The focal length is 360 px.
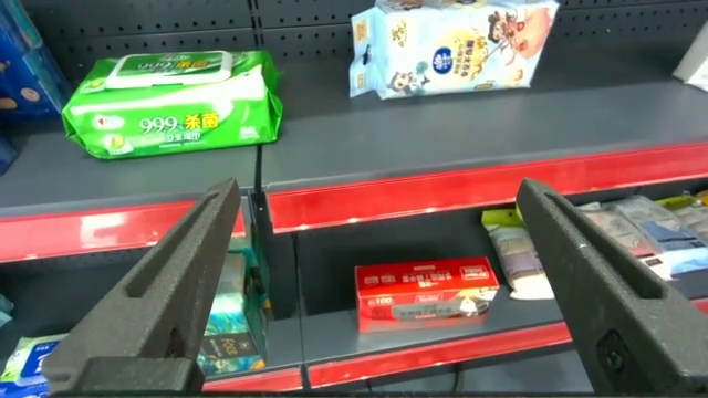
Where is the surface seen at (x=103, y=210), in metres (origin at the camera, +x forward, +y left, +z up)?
(0.328, 0.222, -0.004)

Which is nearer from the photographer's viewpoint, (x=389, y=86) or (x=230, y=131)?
(x=230, y=131)

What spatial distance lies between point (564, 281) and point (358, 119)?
1.177ft

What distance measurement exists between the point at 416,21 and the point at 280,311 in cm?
55.7

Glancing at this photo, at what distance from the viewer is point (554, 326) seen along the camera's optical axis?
688 mm

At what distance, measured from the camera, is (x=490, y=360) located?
3.309 feet

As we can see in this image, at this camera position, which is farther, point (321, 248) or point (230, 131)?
point (321, 248)

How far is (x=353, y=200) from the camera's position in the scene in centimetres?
35.1

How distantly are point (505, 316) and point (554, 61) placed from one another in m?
0.456

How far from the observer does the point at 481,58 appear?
1.447 feet

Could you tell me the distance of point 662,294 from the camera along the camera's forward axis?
8.0 centimetres

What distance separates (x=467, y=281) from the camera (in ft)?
2.007

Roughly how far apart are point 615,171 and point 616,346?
0.386 m

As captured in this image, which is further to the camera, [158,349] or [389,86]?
[389,86]

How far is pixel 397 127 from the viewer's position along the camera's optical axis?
16.43 inches

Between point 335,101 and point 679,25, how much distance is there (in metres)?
0.629

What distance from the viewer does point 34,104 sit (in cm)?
44.4

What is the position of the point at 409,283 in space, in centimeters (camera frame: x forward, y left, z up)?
(61.1, -10.1, -13.0)

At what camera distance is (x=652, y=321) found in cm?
7.3

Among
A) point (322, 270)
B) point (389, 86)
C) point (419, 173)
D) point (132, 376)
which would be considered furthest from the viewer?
point (322, 270)

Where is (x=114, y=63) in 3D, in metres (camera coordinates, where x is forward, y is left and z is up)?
(0.389, 0.252, 0.153)

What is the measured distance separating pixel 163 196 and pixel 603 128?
1.539 ft

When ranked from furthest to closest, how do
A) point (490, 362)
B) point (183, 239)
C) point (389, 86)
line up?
point (490, 362) > point (389, 86) > point (183, 239)
